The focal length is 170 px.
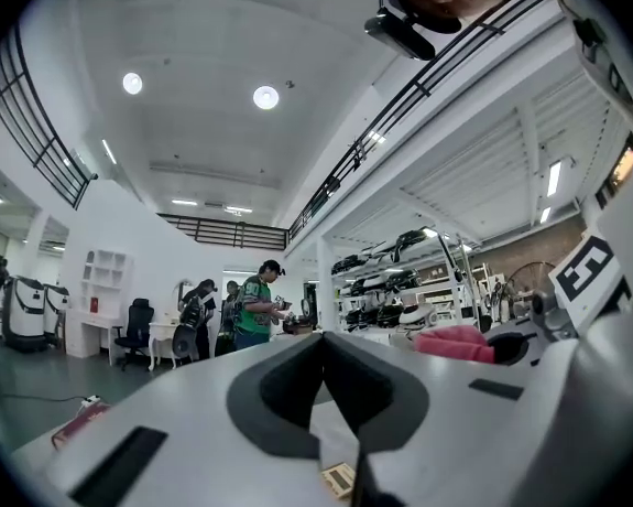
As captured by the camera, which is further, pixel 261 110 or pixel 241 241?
pixel 241 241

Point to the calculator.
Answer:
(339, 478)

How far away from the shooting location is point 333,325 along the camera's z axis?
267.0cm

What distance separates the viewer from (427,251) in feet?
5.700

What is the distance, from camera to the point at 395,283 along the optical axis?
1.752m

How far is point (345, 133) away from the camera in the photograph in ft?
11.178

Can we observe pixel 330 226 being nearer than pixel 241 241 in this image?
Yes

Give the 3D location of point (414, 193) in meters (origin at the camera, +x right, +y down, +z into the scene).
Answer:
(1.522, -0.935, 2.276)

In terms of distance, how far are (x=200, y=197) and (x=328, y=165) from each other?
190.48 inches

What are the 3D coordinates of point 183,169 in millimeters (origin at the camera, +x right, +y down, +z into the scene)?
(-4391, -2765, 4260)

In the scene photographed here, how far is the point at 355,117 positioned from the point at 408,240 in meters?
3.164

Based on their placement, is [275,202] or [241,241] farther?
[275,202]

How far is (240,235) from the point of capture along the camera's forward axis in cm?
483.6

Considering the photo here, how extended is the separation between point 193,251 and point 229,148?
3.133m

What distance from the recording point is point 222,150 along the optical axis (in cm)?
400.8

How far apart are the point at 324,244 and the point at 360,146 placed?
1.890 meters

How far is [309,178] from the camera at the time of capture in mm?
4817

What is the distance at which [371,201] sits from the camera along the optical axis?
2.204 meters
